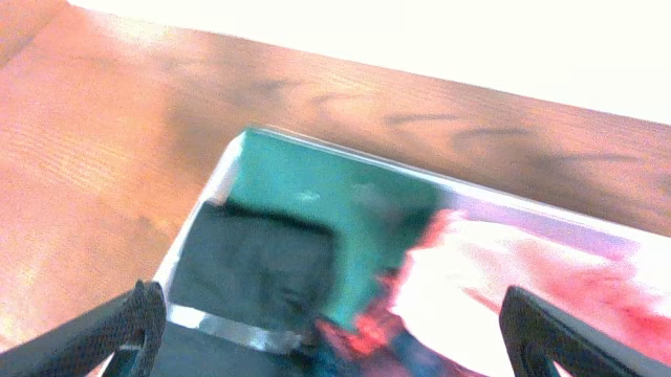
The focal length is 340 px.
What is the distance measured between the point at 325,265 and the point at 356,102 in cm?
30.0

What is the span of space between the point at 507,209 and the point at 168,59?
58.0cm

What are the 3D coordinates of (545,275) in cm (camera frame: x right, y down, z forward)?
(16.5, 6.9, 26.1)

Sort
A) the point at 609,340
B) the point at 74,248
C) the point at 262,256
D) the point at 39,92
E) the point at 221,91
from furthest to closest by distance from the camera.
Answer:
the point at 39,92, the point at 221,91, the point at 74,248, the point at 262,256, the point at 609,340

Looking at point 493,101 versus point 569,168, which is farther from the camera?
point 493,101

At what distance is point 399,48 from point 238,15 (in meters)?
0.273

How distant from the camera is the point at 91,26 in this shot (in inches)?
25.76

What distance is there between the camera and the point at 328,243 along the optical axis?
0.269 metres

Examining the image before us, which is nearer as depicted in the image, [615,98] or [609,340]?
[609,340]

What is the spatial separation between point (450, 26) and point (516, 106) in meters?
0.141

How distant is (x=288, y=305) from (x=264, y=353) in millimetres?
35

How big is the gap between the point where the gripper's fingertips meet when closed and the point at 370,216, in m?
0.172

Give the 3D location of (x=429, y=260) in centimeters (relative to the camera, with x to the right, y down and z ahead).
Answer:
(7.4, 5.6, 26.1)

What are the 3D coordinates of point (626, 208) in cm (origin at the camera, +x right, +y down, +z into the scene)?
(33.6, 2.5, 38.4)

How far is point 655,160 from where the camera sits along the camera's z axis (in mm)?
404

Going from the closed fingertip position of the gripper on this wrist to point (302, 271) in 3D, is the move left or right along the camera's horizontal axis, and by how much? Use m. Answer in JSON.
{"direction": "left", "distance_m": 0.022}

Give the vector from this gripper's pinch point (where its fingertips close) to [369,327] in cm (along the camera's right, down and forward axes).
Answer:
(2.9, 7.2, 16.4)

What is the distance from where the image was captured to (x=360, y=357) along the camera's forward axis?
0.251 meters

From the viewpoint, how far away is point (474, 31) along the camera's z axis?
1.388ft

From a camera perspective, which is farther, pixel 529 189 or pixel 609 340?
pixel 529 189

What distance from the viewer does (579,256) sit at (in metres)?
0.268

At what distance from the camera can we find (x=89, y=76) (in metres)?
0.593

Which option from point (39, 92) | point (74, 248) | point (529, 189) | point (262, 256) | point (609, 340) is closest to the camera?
point (609, 340)

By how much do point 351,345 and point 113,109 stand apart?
53.5cm

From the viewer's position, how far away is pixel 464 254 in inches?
10.21

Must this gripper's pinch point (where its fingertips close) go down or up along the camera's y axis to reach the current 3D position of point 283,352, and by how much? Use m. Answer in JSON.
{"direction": "down", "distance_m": 0.080}

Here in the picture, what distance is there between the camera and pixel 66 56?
2.050ft
